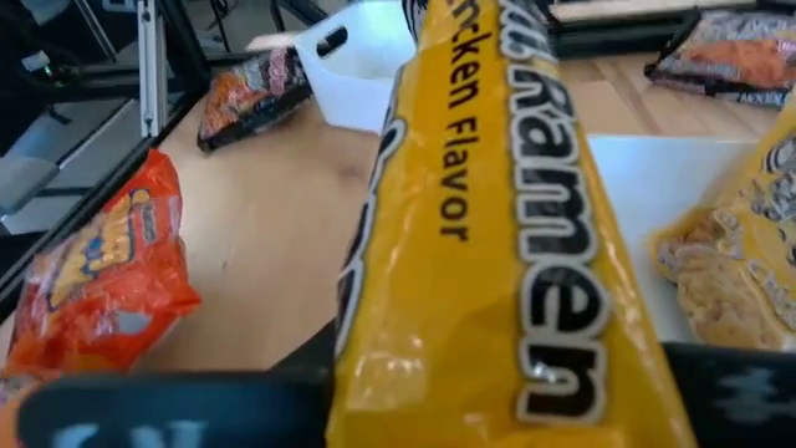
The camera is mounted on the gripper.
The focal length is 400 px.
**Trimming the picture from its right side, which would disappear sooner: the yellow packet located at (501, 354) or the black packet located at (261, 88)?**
the yellow packet

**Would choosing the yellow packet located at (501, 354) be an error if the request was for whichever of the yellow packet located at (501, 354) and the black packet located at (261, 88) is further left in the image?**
yes

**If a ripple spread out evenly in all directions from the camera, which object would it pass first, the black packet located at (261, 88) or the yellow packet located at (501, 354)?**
the yellow packet

